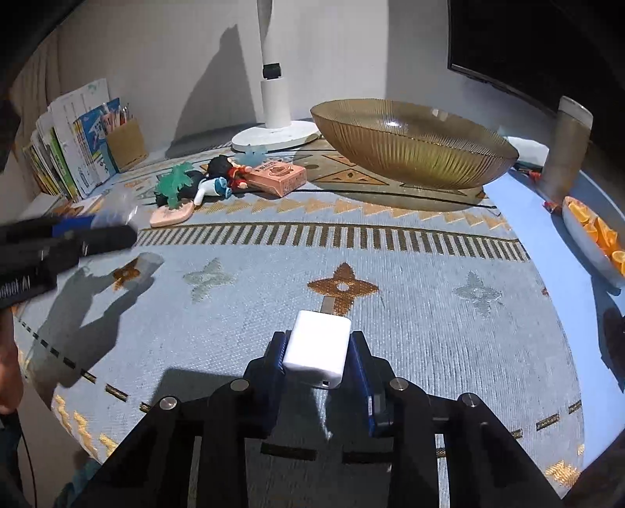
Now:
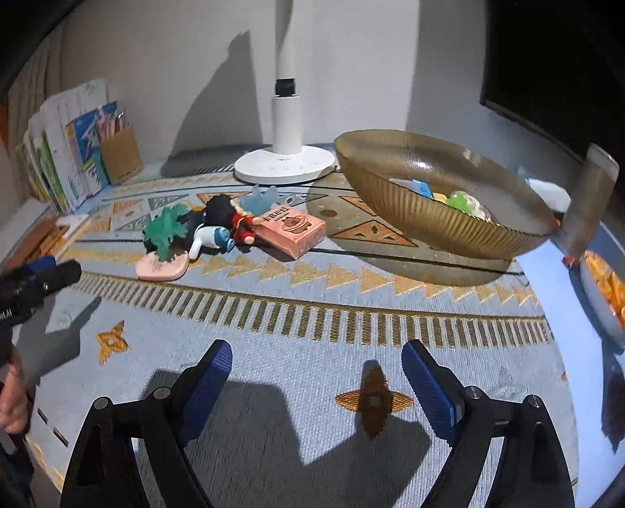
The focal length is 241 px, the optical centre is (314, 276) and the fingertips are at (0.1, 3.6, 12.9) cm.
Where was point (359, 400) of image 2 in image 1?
[328, 285]
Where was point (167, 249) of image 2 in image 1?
[176, 198]
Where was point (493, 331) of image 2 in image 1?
[459, 244]
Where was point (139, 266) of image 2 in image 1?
[152, 216]
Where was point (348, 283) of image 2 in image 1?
[324, 209]
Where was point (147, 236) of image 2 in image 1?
[158, 192]
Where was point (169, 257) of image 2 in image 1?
[177, 206]
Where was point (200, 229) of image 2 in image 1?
[203, 183]
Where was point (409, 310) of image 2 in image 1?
[376, 225]
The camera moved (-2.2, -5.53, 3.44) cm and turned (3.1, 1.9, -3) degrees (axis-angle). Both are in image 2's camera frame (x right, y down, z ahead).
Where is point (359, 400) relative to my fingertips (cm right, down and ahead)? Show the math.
Match in image 1: (328, 285)
Lens distortion: too large to triangulate
Depth by eye: about 12.2 cm
Right of the camera: about 2.5 cm
Down from the camera: about 7.0 cm
Offset = (right, down, depth) - fingertips = (2.5, 7.0, 12.2) - (0.1, 3.6, 12.9) = (2.4, 3.4, -0.7) cm
Between the fingers? no
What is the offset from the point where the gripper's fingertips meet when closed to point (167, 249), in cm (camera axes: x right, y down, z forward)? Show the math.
Match in image 1: (176, 198)
Lens distortion: too large to triangulate
Depth by eye: about 18.2 cm
Right of the camera: about -12.9 cm
Down from the camera: about -2.4 cm
Offset = (right, down, depth) - fingertips = (-12.9, -2.4, 18.2) - (0.1, 3.6, 12.9) = (-13.0, -6.0, 5.3) cm
Between the fingers? no
